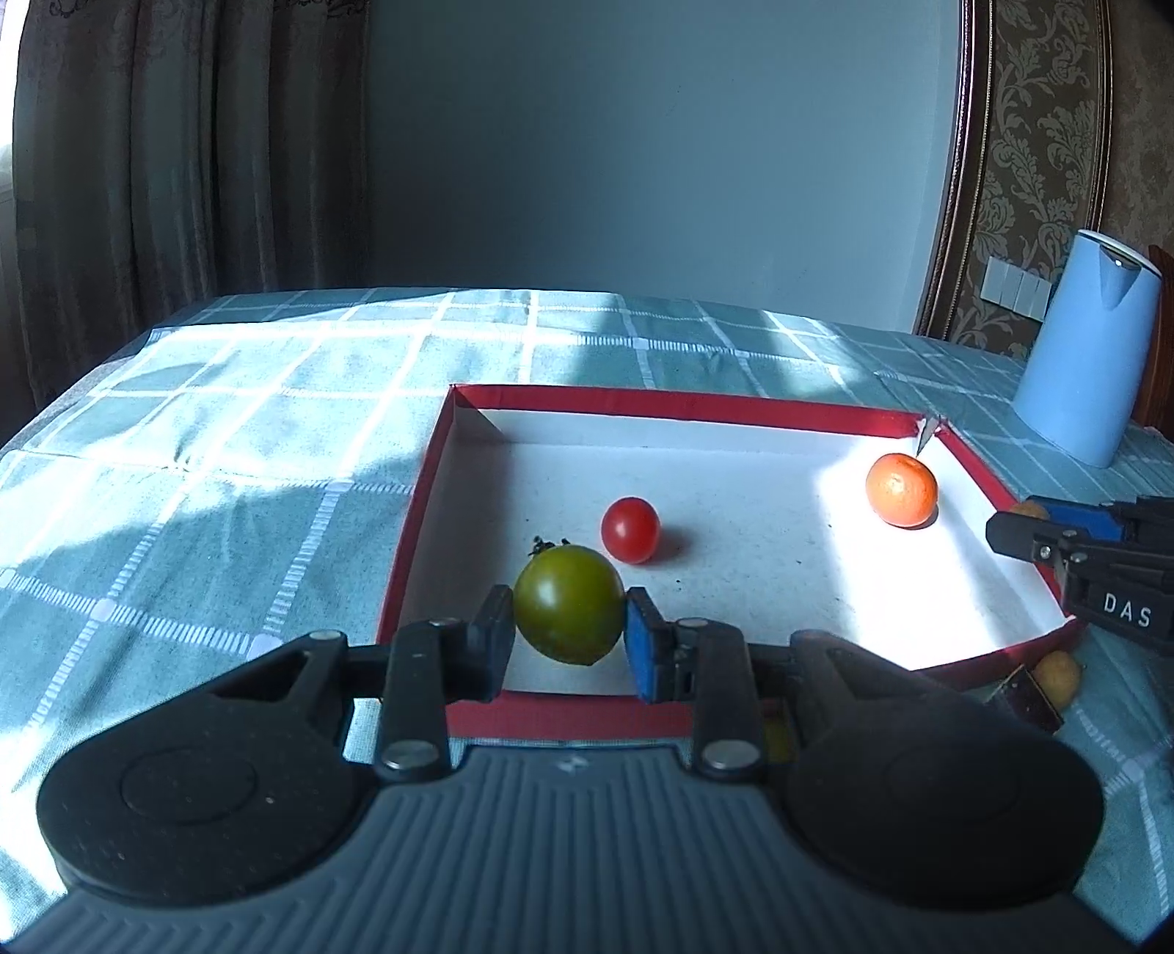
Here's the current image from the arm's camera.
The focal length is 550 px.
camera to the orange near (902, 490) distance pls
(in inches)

around 10.2in

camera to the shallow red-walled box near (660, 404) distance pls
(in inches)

around 12.1in

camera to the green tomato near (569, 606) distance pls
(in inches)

around 5.4in

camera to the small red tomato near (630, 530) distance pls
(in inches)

around 8.8in

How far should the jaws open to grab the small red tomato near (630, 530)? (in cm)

around 2.6cm

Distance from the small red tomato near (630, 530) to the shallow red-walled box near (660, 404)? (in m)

around 0.107m

